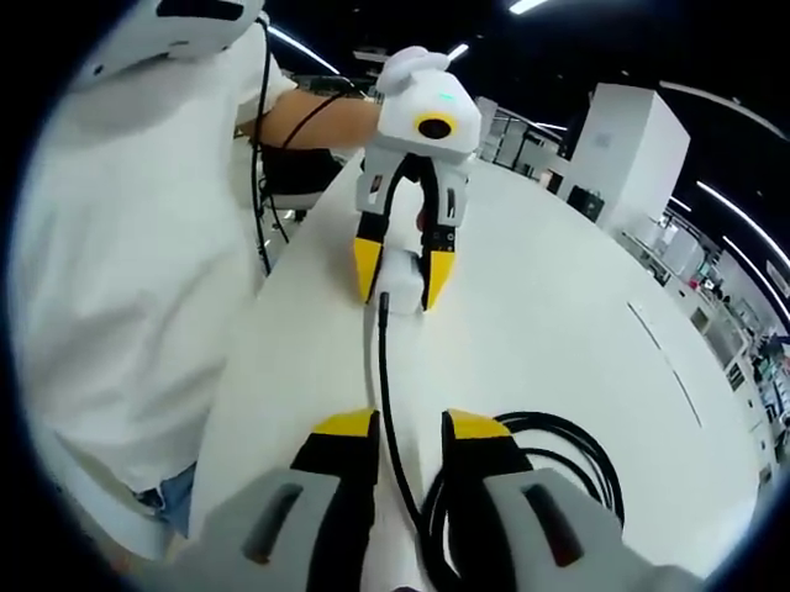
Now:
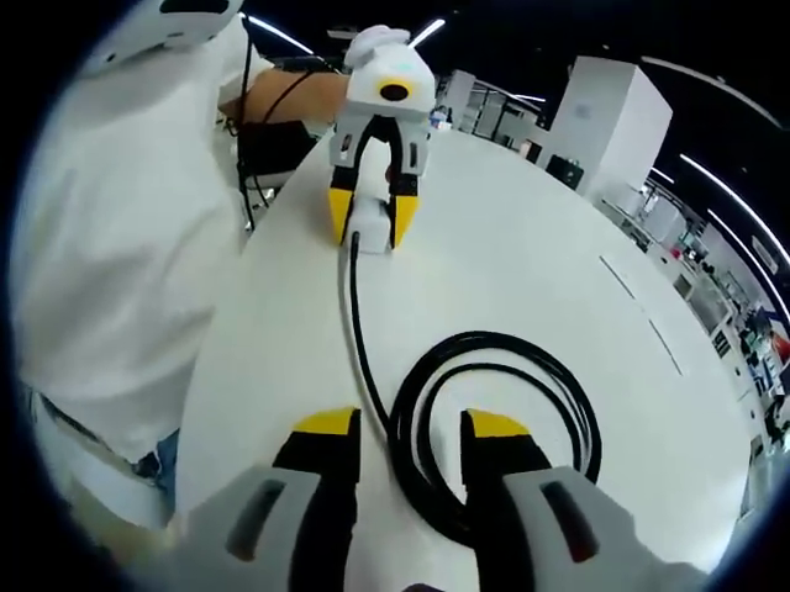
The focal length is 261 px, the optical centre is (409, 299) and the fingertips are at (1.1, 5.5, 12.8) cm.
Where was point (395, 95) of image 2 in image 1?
[435, 132]
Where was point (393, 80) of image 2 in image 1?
[433, 114]
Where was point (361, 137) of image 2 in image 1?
[392, 178]
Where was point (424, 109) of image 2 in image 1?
[465, 149]
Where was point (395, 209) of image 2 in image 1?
[429, 266]
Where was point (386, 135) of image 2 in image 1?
[417, 172]
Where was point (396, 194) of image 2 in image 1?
[431, 248]
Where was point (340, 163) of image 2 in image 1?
[368, 208]
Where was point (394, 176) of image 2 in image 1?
[427, 225]
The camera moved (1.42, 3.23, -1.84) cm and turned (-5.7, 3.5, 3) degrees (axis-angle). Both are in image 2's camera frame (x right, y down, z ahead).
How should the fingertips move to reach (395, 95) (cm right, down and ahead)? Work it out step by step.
In image 1: (435, 132)
Lens distortion: too large to triangulate
Depth by eye ≈ 17.0 cm
Right of the camera ≈ -1.2 cm
Down from the camera ≈ -17.2 cm
From the fingertips = (right, down, depth) - fingertips = (-1.2, -17.2, 17.0) - (1.1, 5.5, 12.8) = (-2.3, -22.7, 4.2) cm
Would the fingertips close on that exact spot? no
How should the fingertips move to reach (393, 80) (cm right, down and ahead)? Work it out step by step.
In image 1: (433, 114)
Lens distortion: too large to triangulate
Depth by eye ≈ 15.8 cm
Right of the camera ≈ -1.3 cm
Down from the camera ≈ -18.0 cm
From the fingertips = (right, down, depth) - fingertips = (-1.3, -18.0, 15.8) - (1.1, 5.5, 12.8) = (-2.4, -23.5, 3.0) cm
Would the fingertips close on that exact spot? no
